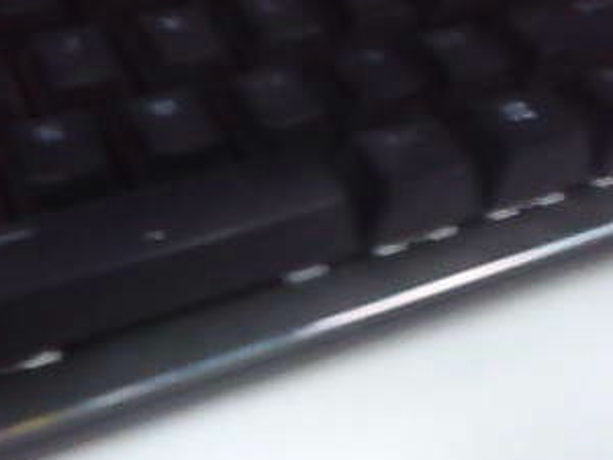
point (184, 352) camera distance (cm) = 13.5
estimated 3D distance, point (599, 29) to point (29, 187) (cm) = 10.5
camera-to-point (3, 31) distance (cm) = 15.3
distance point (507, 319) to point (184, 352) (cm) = 7.1
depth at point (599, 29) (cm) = 17.2
